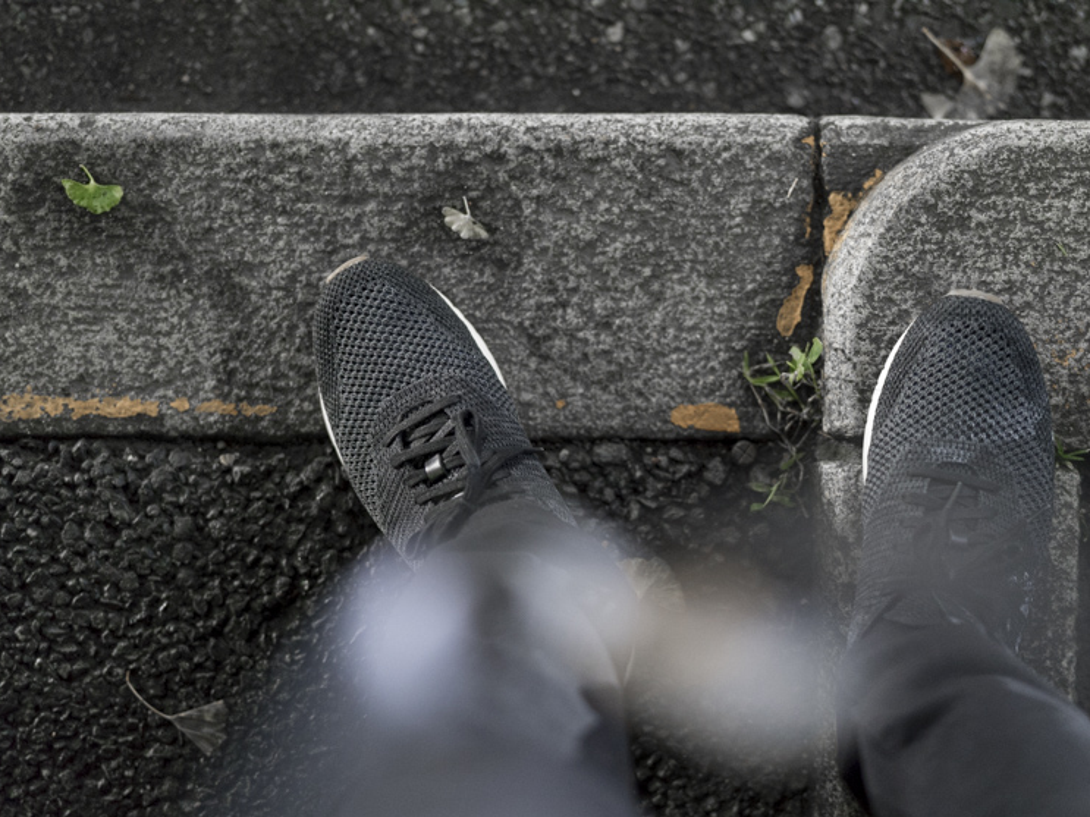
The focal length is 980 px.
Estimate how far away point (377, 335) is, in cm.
59.9
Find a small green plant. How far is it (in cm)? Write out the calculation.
Pixel: (787, 414)
Opposite edges: (782, 505), (794, 345)
Apparent span = sqrt((794 - 782)^2 + (505 - 345)^2) = 160 px
Real span: about 10.1 cm
Depth = focal length * real span / apparent span = 980 * 10.1 / 160 = 61.9 cm
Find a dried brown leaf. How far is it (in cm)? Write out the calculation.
Pixel: (194, 720)
Opposite edges: (128, 688), (225, 735)
Apparent span = sqrt((225 - 128)^2 + (735 - 688)^2) = 108 px
Real span: about 6.7 cm
Depth = focal length * real span / apparent span = 980 * 6.7 / 108 = 60.8 cm
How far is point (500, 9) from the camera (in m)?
0.692
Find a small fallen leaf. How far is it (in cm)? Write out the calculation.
Pixel: (979, 79)
Opposite edges: (933, 118), (1015, 44)
Apparent span = sqrt((1015 - 933)^2 + (118 - 44)^2) = 110 px
Real span: about 7.8 cm
Depth = focal length * real span / apparent span = 980 * 7.8 / 110 = 69.5 cm
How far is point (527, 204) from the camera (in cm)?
60.8
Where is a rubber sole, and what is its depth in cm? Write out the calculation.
Pixel: (455, 311)
Opposite edges: (316, 389), (467, 320)
Apparent span = sqrt((467 - 316)^2 + (389 - 320)^2) = 166 px
Real span: about 10.4 cm
Depth = focal length * real span / apparent span = 980 * 10.4 / 166 = 61.4 cm
